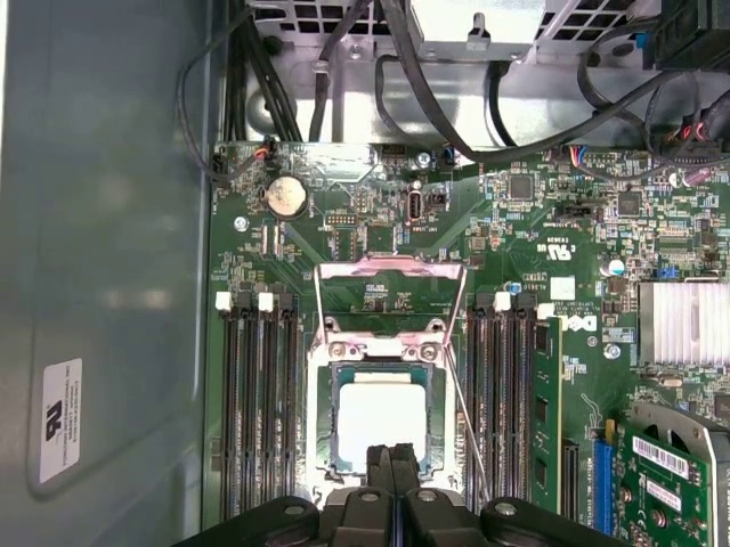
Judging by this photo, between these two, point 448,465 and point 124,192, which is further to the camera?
point 448,465

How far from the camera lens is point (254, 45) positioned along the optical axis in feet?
0.801

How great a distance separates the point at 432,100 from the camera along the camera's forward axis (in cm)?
18.3

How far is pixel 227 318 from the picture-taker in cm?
22.7

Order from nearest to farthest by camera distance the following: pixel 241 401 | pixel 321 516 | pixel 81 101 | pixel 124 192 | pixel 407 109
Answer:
pixel 321 516 < pixel 81 101 < pixel 124 192 < pixel 241 401 < pixel 407 109

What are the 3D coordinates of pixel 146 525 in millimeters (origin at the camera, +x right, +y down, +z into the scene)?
(-85, 97, 176)

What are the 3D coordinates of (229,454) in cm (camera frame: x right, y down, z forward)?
(-6.8, 8.9, 22.9)

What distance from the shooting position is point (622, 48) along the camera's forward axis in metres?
0.253

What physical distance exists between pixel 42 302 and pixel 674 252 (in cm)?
27.8

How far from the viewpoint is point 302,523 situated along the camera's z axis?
9.5 cm

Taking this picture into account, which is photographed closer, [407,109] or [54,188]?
[54,188]

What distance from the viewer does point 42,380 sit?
4.47 inches

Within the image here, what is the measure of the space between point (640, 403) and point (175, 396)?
212 mm

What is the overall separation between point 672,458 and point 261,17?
0.280 metres

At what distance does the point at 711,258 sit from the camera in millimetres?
237

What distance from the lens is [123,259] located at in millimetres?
153

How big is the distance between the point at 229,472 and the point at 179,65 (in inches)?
7.69

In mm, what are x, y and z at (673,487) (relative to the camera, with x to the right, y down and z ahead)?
(126, 84, 181)

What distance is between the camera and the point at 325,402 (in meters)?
0.231

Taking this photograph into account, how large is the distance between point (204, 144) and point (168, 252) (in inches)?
2.74

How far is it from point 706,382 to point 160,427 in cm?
27.1

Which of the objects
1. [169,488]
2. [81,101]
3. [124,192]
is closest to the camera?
[81,101]

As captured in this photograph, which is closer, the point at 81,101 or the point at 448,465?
the point at 81,101
